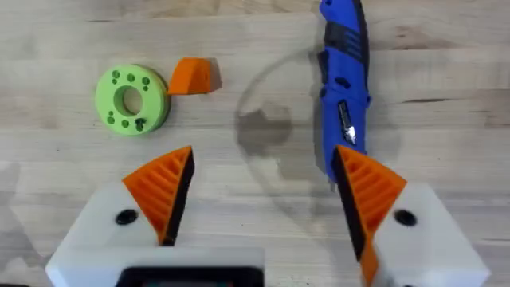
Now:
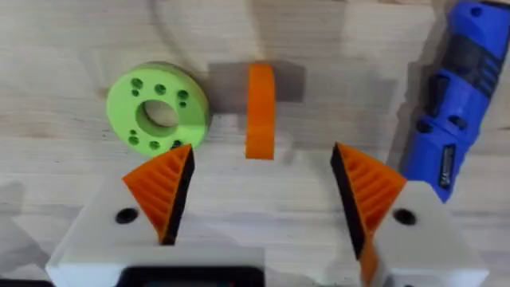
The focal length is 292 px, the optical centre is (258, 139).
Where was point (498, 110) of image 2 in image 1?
[392, 86]
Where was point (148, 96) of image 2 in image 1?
[122, 83]
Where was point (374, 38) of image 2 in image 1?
[277, 37]
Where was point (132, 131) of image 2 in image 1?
[110, 112]
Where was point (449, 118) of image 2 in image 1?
[335, 80]
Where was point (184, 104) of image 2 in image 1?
[146, 88]
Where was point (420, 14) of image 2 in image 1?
[305, 18]
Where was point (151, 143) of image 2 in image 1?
[122, 122]
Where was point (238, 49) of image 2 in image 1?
[186, 51]
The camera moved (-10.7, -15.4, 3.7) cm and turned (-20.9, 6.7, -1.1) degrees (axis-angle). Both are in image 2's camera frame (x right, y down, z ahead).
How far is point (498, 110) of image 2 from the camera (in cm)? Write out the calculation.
In image 1: (392, 86)
Lens distortion: small
With the camera's turn undone = (392, 86) rotated by (20.9, -6.7, 1.1) degrees = (370, -29)
Disparity in y = -29 - 110 = -139 px
Pixels from centre = -29 - 139 = -168 px
Depth = (focal length * move down - pixels from centre * move ahead) / disparity = (292 * (-15.4) - (-168) * 3.7) / (-139) = (-4496.8 - (-621.6)) / (-139) = -3875.2 / (-139) = 27.9 cm
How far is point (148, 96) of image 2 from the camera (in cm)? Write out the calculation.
In image 1: (122, 83)
Lens distortion: small
With the camera's turn undone = (122, 83) rotated by (20.9, -6.7, 1.1) degrees = (53, -55)
Disparity in y = -55 - 96 = -151 px
Pixels from centre = -55 - 139 = -194 px
Depth = (focal length * move down - pixels from centre * move ahead) / disparity = (292 * (-15.4) - (-194) * 3.7) / (-151) = (-4496.8 - (-717.8)) / (-151) = -3779 / (-151) = 25.0 cm
